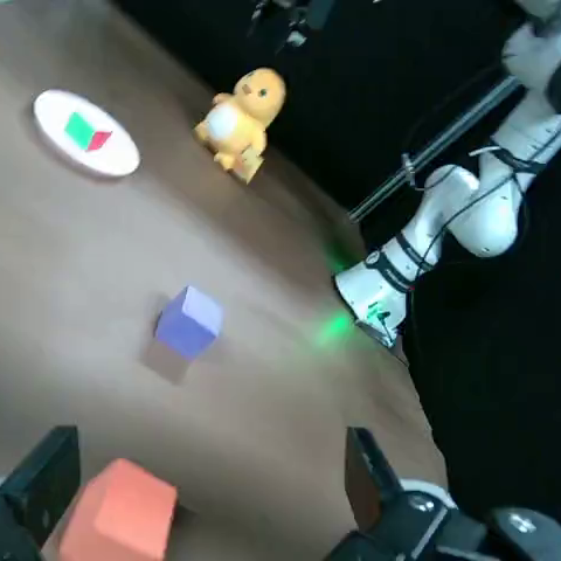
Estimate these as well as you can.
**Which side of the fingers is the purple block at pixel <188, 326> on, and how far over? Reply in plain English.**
The left/right displacement of the purple block at pixel <188, 326> relative to the tool tip is 6.2 cm to the left.

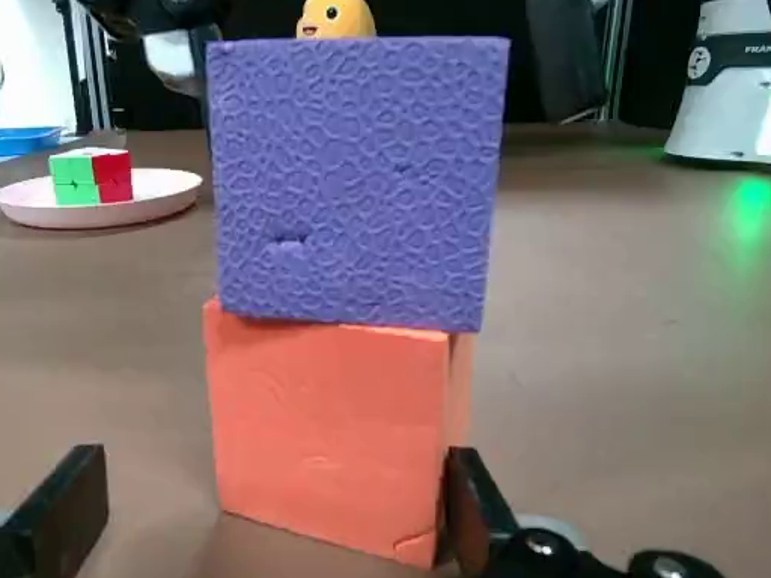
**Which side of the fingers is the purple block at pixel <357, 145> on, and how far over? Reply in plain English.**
The left/right displacement of the purple block at pixel <357, 145> relative to the tool tip is 1.8 cm to the right.

